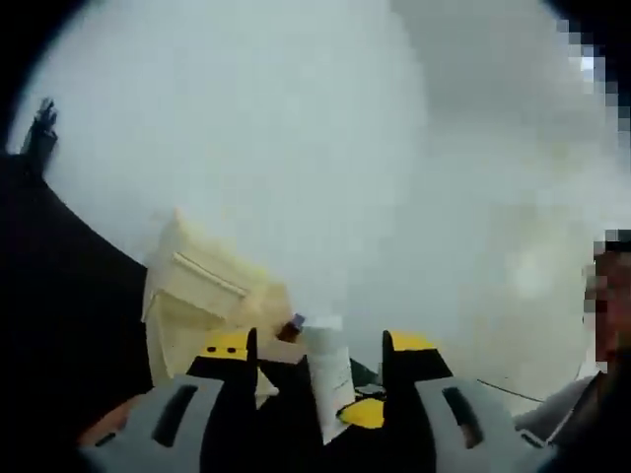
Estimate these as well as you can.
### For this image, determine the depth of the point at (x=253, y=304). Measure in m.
0.43

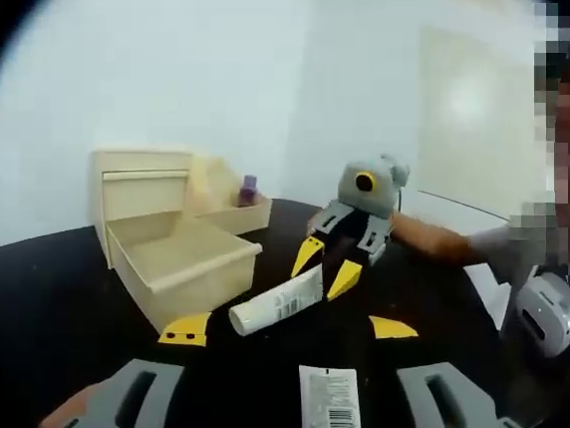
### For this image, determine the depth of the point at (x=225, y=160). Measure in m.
0.59

